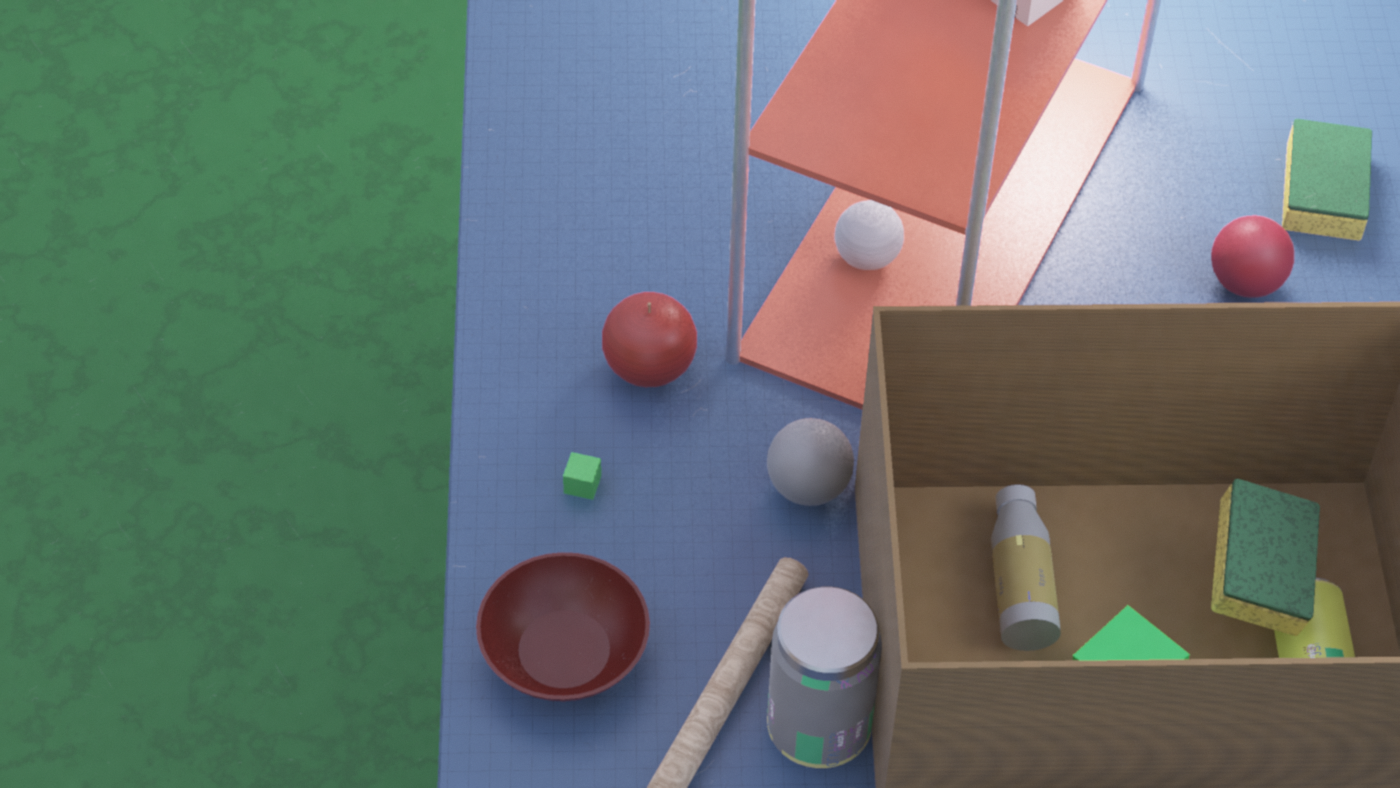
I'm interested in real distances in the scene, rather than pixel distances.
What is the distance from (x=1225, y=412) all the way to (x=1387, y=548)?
0.531 ft

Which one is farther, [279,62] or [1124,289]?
[279,62]

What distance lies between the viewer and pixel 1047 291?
2206 mm

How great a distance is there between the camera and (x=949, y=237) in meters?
2.230

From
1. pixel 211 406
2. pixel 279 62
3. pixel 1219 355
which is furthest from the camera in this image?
pixel 279 62

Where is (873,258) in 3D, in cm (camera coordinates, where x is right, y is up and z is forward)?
(14.0, 10.9, 217.2)

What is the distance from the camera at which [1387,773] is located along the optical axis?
6.078ft

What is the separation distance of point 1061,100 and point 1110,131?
52mm

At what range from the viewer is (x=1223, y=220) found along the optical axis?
225.5 cm

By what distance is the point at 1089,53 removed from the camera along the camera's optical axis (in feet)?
7.781

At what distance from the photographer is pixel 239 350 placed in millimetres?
2946

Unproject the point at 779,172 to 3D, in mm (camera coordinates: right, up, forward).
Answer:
(67, 188, 2281)

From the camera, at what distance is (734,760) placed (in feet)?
6.353

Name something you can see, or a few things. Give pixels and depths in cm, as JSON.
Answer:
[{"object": "sponge", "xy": [1327, 179], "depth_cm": 224.2}, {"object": "jar", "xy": [823, 677], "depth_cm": 183.4}]

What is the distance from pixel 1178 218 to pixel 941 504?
1.202 feet

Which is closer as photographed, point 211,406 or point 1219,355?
point 1219,355

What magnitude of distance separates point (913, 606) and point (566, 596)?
260 millimetres

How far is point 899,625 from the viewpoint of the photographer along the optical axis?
174.8 centimetres
